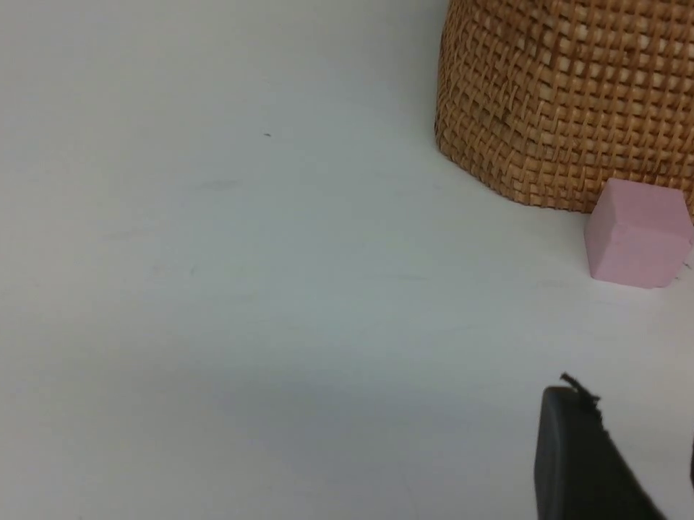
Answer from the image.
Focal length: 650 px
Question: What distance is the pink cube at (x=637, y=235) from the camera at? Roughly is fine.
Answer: about 0.28 m

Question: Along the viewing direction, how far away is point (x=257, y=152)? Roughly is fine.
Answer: about 0.35 m

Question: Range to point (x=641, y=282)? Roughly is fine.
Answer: about 0.29 m

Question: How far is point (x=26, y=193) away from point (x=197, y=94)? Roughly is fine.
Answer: about 0.12 m

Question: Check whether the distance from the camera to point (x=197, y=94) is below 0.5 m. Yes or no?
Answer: yes

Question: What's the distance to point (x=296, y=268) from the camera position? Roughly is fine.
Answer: about 0.28 m

